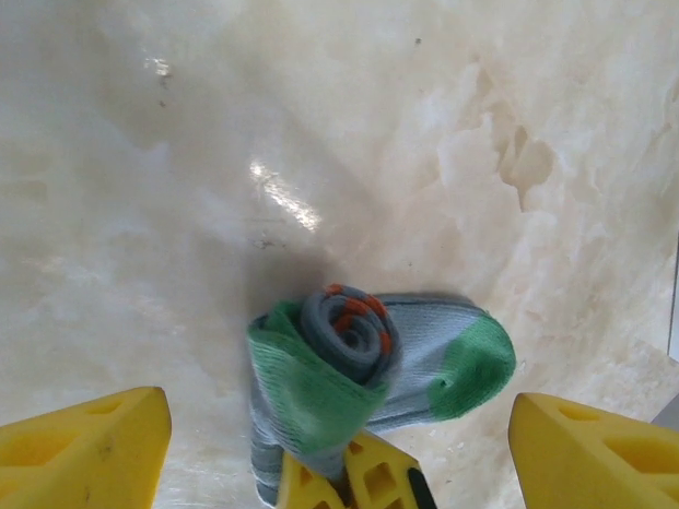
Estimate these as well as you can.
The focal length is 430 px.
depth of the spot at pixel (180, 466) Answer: 178 millimetres.
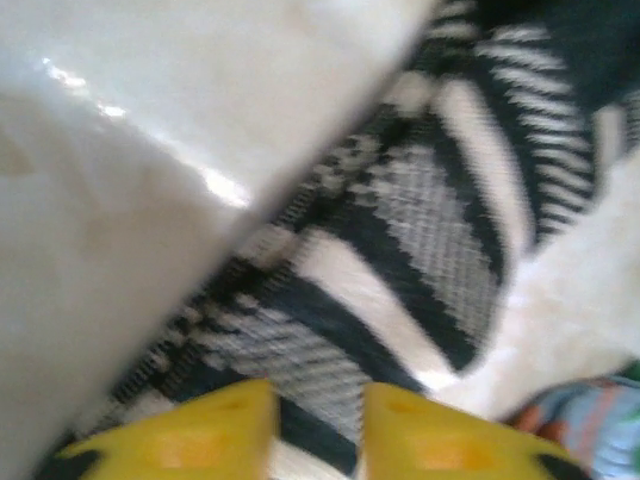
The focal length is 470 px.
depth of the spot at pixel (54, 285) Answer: 80 millimetres.
